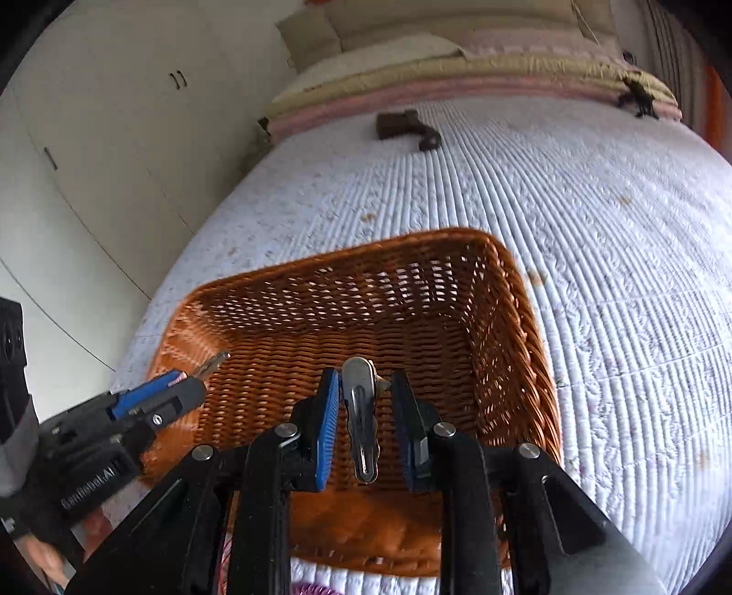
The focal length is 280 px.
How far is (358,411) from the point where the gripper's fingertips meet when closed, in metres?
0.022

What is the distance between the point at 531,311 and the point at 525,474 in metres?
0.092

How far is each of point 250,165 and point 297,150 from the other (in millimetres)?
1022

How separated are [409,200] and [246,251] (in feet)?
0.799

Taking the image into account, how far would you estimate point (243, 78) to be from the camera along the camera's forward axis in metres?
1.248

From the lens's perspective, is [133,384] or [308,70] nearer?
[133,384]

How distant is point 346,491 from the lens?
14.9 cm

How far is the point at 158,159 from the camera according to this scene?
0.931 meters

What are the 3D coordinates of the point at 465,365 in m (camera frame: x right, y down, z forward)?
(0.066, 0.040, 0.175)

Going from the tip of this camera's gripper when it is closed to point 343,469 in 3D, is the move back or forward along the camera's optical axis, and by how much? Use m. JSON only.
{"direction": "forward", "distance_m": 0.029}

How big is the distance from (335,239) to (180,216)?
1208 mm

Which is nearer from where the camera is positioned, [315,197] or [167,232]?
[315,197]

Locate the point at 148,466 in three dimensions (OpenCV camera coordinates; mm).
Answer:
(-169, 127, 143)

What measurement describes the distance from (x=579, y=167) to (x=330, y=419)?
0.460m

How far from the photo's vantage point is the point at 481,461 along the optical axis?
0.205 feet

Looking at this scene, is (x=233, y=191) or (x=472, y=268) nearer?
(x=472, y=268)

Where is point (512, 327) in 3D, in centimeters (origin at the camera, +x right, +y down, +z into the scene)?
(7.4, 1.1, 12.7)

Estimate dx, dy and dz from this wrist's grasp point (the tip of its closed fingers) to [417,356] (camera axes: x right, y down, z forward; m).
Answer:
(0.035, -0.001, 0.061)

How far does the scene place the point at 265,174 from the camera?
0.628m

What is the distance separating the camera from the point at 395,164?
42.9cm

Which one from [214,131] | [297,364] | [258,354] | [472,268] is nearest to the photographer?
[472,268]

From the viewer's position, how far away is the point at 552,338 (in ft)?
0.570

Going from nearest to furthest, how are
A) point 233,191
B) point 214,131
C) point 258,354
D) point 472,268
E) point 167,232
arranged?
point 472,268, point 258,354, point 233,191, point 167,232, point 214,131

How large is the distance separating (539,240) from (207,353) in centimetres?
34.6

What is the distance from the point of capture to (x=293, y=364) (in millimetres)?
215

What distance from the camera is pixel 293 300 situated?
0.223 metres

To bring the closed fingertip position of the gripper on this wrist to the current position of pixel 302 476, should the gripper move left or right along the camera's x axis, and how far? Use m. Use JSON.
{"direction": "left", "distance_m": 0.018}
